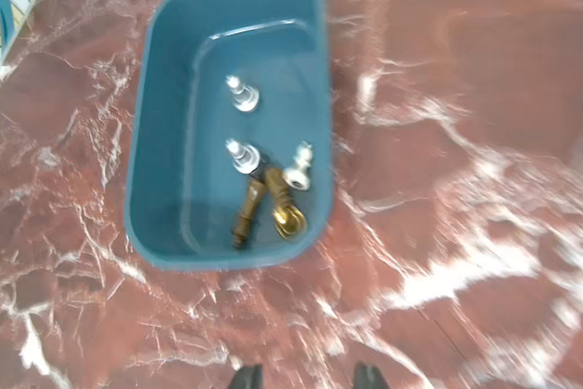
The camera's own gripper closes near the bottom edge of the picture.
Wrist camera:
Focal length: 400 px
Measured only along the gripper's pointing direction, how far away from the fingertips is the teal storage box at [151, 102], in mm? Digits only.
275
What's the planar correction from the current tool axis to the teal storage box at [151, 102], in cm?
14 left and 3 down
